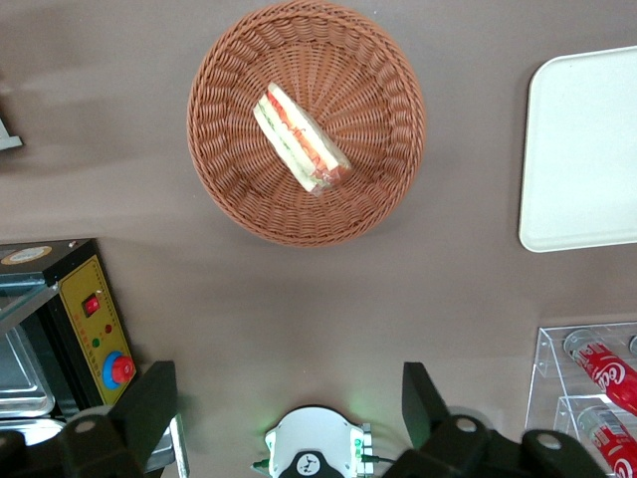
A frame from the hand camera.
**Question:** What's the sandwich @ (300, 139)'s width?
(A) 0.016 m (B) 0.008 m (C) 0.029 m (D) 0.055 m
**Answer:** D

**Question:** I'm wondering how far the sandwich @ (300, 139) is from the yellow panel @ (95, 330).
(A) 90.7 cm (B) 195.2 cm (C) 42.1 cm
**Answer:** C

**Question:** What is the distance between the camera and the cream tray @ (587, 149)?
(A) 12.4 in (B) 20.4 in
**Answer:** B

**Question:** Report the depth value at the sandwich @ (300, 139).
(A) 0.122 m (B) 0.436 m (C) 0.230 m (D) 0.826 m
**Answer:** B

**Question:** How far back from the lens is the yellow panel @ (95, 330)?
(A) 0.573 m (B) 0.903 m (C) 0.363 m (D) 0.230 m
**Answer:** A

